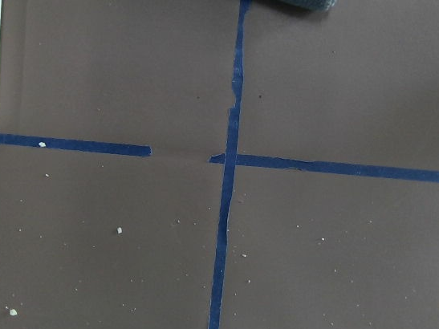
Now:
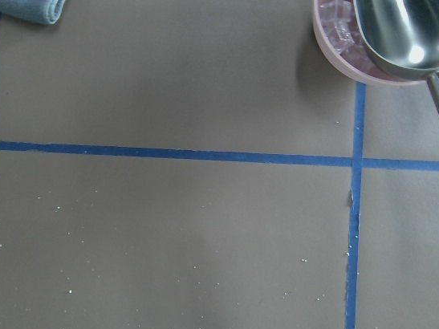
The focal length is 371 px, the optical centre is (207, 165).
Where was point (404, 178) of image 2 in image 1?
out of view
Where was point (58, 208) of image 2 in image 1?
[323, 239]
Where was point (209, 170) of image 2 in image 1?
out of view
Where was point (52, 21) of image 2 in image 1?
[330, 6]
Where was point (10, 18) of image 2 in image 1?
[266, 0]
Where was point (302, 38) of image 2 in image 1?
out of view
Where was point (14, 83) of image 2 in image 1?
[268, 83]
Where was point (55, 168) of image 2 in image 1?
[319, 191]
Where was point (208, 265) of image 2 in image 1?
out of view
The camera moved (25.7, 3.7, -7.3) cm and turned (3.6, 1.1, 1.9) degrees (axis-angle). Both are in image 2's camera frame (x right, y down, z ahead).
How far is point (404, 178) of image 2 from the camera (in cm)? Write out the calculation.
Match in image 1: out of view, so can't triangulate
Estimated depth ≈ 38.3 cm
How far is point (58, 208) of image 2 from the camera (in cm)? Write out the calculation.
Match in image 1: (323, 239)
Lens distortion: small
Corrected for the turn = (323, 239) rotated by (-3.6, -1.1, -1.9) degrees = (320, 259)
Disparity in x = 320 - 58 = 262 px
Pixels from centre = 320 - 207 = 113 px
Depth = (focal length * move right - pixels from centre * move ahead) / disparity = (371 * 25.7 - 113 * (-7.3)) / 262 = (9534.7 - (-824.9)) / 262 = 10359.6 / 262 = 39.5 cm
